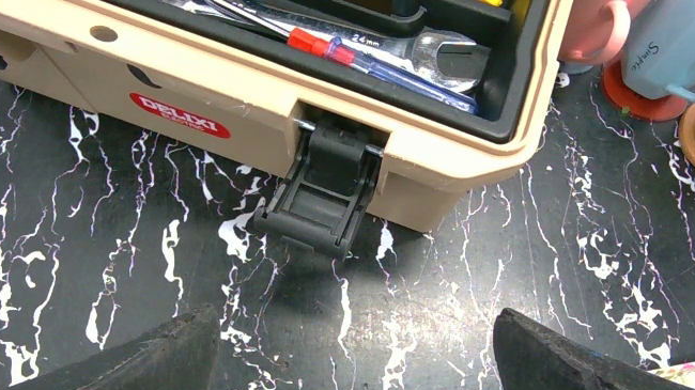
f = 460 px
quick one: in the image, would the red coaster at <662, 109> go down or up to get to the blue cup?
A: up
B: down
A
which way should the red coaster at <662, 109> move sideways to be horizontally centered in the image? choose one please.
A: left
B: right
A
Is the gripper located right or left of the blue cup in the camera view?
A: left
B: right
A
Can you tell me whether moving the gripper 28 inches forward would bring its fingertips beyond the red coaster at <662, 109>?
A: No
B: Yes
B
